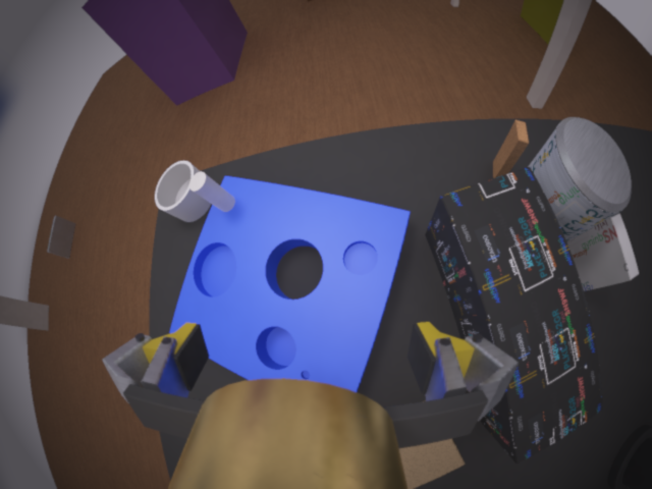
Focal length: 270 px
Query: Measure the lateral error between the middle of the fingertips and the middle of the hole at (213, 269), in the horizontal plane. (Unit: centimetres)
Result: 13.5
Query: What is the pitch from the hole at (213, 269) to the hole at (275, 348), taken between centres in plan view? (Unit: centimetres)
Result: 9.7
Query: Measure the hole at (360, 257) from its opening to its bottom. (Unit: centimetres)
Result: 0.7
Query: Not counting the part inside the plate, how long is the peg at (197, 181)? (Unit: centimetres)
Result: 5.1
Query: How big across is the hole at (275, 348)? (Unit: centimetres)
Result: 3.7
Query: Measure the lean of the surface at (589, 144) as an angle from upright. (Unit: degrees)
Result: 90
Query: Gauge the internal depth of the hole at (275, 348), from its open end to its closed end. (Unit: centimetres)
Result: 2.1
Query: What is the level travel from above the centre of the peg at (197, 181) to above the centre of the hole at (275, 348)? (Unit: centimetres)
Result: 14.9
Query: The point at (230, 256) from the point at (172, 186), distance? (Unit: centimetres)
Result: 13.3
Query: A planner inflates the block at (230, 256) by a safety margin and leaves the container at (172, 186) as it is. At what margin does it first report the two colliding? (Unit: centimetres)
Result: 2.5
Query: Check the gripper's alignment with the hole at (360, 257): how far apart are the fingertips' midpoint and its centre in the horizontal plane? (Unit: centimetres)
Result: 6.1
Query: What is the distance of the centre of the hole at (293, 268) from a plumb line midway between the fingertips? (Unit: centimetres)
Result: 6.7
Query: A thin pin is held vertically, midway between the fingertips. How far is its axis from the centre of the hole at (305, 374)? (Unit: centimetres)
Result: 4.6
